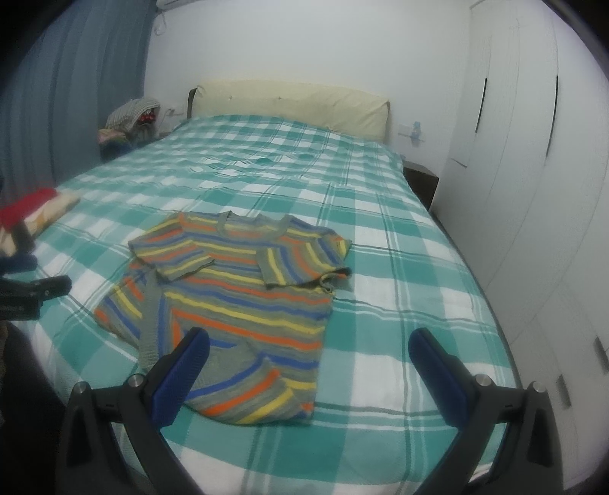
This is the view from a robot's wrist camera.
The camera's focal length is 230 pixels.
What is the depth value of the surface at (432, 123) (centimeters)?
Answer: 151.9
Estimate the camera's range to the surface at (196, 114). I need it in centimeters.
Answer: 158.4
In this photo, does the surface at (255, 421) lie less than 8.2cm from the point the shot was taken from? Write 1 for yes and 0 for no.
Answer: 0
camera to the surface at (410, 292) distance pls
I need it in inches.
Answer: 15.5
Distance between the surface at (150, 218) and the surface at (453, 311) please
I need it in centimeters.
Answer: 71.1
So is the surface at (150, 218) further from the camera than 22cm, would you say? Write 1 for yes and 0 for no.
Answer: 1
